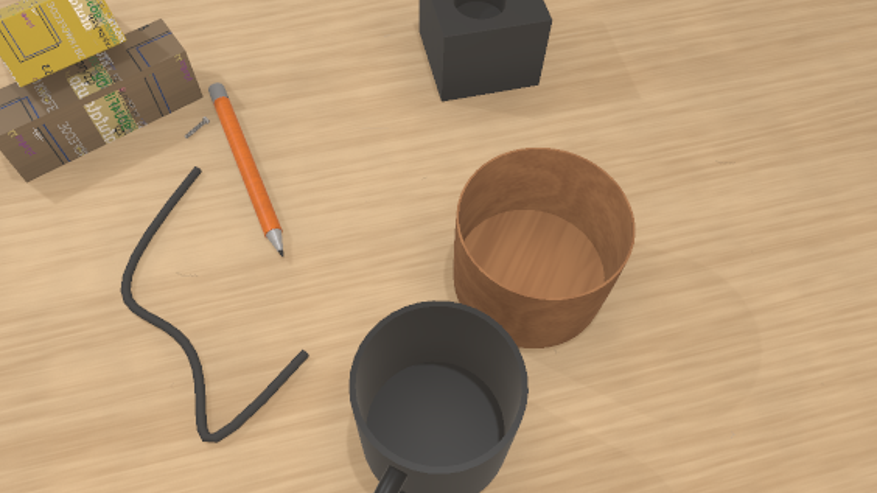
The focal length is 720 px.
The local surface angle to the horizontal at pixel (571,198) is 89°.
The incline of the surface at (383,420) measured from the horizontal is 0°.
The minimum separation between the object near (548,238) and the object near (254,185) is 10.5 cm.
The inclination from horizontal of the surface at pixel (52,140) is 90°.
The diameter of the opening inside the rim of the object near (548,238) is 9.3 cm.
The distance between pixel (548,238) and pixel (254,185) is 19.0 cm.
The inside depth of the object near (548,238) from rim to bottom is 6.2 cm.
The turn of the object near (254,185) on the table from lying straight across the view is 66°.
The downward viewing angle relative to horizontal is 60°.
